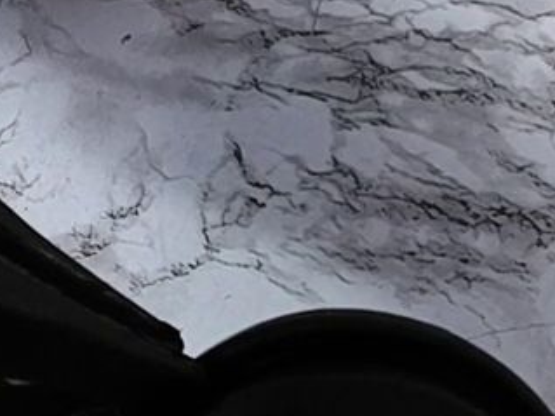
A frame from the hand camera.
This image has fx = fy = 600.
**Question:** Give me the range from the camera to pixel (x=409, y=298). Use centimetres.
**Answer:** 21.0 centimetres

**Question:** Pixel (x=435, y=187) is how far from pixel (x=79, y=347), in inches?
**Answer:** 6.7 inches

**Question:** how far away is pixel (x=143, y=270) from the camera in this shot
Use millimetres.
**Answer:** 230 millimetres

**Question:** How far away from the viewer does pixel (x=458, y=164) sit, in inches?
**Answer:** 8.6 inches

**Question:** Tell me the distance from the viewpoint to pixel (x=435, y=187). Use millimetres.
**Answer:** 219 millimetres

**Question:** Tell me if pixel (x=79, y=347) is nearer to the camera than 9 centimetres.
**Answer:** Yep

